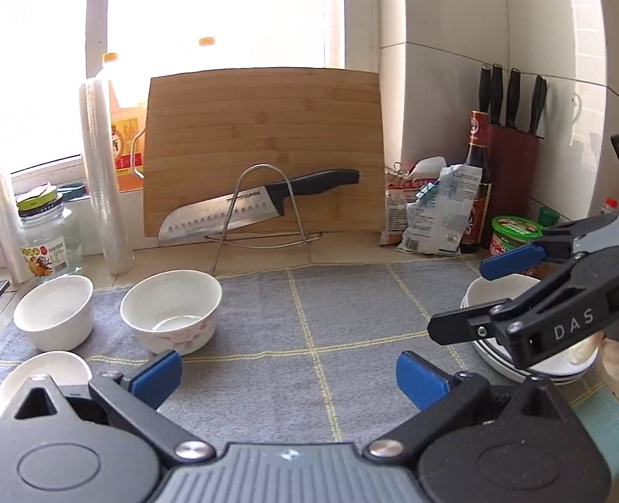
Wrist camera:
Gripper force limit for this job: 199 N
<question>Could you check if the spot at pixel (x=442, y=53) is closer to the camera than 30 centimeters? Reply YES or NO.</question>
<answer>NO</answer>
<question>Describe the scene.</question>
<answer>A kitchen counter by a bright window is partly covered with a grey-blue cloth with yellow lines, with white bowls on the left and a stack of white dishes on the right. A wooden cutting board and a large knife stand at the back, near a knife block, a dark bottle and some packets. Black gripper jaws with blue pads fill the bottom, and another similar gripper reaches in from the right.</answer>
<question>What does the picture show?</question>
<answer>Grippers with blue pads are over a kitchen counter with white bowls, a cutting board and a knife.</answer>
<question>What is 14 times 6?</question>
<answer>14 times 6 is 84.</answer>
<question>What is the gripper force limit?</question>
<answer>199 N.</answer>
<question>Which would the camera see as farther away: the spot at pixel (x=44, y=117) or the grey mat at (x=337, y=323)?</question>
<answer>In this photo, of the spot at pixel (x=44, y=117) and the grey mat at (x=337, y=323), the more distant one is the spot at pixel (x=44, y=117).</answer>
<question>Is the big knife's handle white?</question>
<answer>No, it's black.</answer>
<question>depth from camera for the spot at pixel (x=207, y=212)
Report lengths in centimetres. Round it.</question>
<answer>The spot at pixel (x=207, y=212) lies at roughly 44 centimeters from the camera.</answer>
